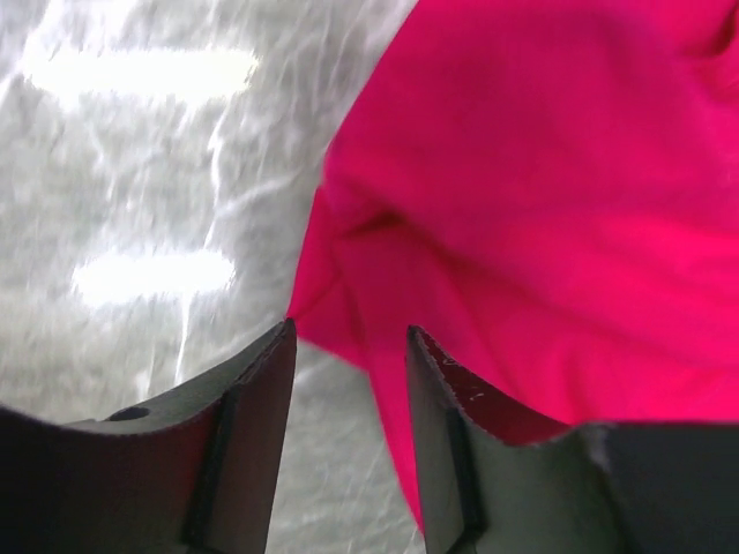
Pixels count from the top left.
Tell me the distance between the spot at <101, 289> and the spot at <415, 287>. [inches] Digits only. 4.5
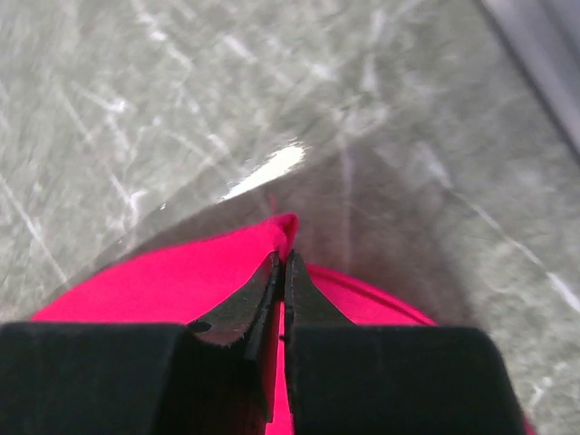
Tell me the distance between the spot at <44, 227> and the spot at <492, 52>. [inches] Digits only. 14.3
